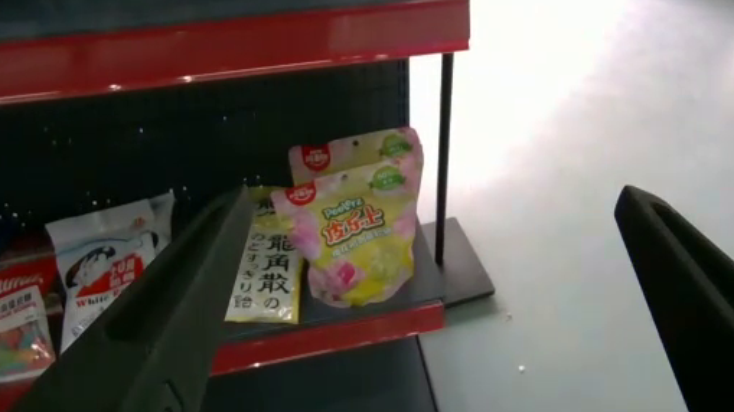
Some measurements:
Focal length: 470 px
How far away from the viewer does point (116, 121) sit?
1. 1.58 m
2. 0.73 m
3. 3.41 m
4. 0.34 m
2
How far away from the viewer does point (120, 234) sit?
1. 3.41 m
2. 0.33 m
3. 0.72 m
4. 1.57 m
3
How far away from the viewer does point (518, 159) sit?
1. 8.86 m
2. 1.72 m
3. 2.97 m
4. 5.13 m
2
How far away from the viewer does point (542, 82) sit?
1. 6.80 m
2. 2.03 m
3. 3.71 m
2
